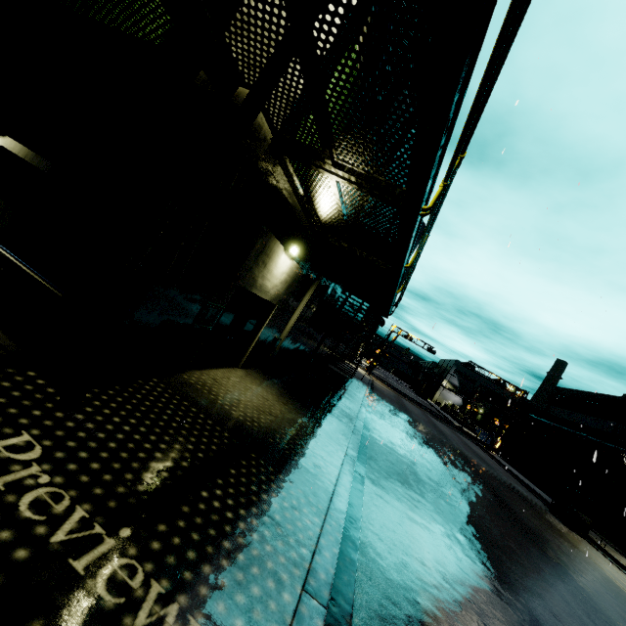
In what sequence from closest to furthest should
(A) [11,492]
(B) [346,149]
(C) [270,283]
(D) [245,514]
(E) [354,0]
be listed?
(A) [11,492] < (D) [245,514] < (B) [346,149] < (E) [354,0] < (C) [270,283]

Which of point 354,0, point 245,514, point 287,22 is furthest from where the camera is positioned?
point 354,0

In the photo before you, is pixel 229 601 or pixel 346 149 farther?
pixel 346 149

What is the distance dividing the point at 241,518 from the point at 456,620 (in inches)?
156

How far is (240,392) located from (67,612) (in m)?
6.01

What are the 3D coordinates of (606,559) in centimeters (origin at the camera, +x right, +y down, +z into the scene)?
(1567, 1317, 1669)

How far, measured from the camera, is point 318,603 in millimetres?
3383

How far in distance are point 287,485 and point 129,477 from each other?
8.48 feet

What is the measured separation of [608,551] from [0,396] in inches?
1099

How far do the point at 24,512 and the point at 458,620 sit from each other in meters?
6.12

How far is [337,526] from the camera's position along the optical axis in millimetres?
4922

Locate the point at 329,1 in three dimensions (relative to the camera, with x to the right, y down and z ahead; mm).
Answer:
(138, -2669, 2682)

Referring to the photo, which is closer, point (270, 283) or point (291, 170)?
point (291, 170)

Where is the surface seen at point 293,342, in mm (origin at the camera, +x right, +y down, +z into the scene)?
(-887, 1387, 14555)

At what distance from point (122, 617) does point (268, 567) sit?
1584 millimetres

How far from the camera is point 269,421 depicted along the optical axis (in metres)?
7.48

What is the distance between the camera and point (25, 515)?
2.58 m

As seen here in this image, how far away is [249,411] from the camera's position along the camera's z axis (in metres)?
7.37

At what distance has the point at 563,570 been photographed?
10.5m

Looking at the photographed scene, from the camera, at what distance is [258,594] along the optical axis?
311 cm

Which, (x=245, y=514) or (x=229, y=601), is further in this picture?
(x=245, y=514)

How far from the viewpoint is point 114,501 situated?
10.4 ft

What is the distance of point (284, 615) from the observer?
9.98 feet
